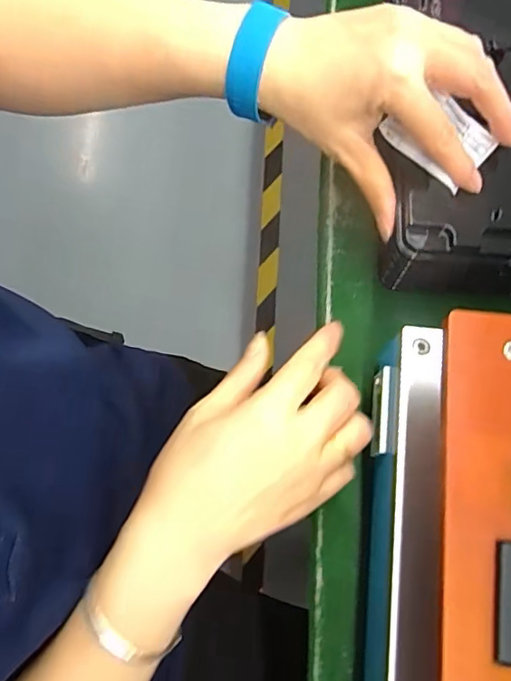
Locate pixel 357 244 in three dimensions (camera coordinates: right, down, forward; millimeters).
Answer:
(68, -60, 359)

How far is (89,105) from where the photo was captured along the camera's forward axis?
361 millimetres

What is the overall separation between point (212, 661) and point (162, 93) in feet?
1.539

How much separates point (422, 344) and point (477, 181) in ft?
0.353

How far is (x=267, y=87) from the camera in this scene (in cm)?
30.7

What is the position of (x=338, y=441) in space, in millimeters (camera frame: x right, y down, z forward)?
(42, 54, 262)

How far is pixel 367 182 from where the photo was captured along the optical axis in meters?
0.315

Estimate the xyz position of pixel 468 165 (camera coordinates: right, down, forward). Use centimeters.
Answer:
(12.0, -9.4, 30.5)

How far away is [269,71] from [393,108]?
0.072m

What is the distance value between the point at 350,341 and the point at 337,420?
0.292ft

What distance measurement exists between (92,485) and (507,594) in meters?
0.214

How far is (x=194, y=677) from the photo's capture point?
45.5 cm

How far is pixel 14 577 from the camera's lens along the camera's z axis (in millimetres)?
202

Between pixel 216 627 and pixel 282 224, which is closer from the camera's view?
pixel 216 627

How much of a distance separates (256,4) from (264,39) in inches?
0.70

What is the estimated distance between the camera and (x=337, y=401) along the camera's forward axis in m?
0.271

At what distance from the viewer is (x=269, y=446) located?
0.249m

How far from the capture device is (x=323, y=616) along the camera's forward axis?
28.5 cm

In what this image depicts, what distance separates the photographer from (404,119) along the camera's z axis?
293 mm
